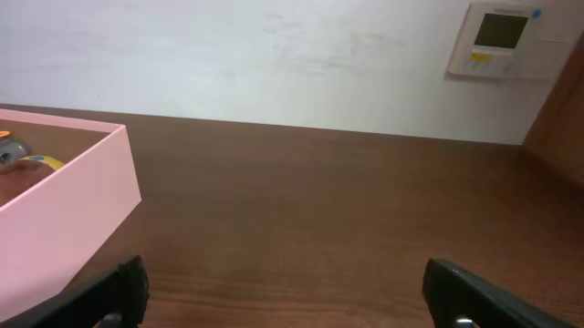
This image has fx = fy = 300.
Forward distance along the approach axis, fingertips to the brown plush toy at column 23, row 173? 14.7 cm
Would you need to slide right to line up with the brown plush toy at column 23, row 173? No
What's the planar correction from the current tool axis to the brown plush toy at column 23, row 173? Left 22.5 cm; down 3.9 cm
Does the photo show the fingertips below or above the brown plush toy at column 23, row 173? Below
